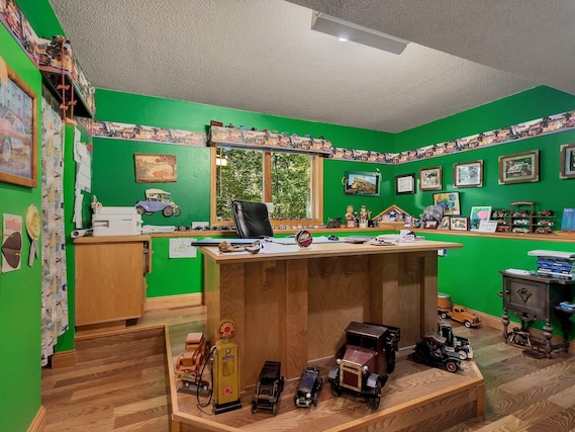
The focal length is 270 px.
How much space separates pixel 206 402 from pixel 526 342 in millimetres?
3027

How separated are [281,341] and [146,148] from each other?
276 centimetres

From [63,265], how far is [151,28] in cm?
189

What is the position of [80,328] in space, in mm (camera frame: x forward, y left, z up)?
(2365, 1811, -980)

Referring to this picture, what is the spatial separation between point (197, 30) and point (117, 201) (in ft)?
6.83

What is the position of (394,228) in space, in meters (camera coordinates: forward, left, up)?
(4.34, -1.68, -0.19)

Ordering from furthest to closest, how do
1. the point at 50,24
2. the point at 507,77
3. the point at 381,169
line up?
the point at 381,169 → the point at 507,77 → the point at 50,24

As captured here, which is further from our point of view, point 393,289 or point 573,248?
point 573,248

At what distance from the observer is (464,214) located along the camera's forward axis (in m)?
3.65

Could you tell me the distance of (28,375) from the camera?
141cm

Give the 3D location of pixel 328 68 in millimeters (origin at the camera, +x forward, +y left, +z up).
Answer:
(2637, -396, 1417)

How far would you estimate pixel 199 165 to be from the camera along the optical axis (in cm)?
350

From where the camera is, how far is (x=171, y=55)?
94.9 inches

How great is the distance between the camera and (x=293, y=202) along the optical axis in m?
4.19

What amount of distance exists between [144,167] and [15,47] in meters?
2.01

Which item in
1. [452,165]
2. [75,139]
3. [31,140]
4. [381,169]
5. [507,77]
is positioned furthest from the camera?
[381,169]

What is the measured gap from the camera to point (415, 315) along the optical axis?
2.15 metres

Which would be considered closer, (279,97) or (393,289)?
(393,289)

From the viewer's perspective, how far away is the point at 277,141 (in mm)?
3838

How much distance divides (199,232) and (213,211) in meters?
0.35

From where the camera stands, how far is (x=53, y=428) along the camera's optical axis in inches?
62.1

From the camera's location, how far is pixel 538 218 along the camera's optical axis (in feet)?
9.46

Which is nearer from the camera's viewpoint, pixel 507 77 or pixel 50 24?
pixel 50 24
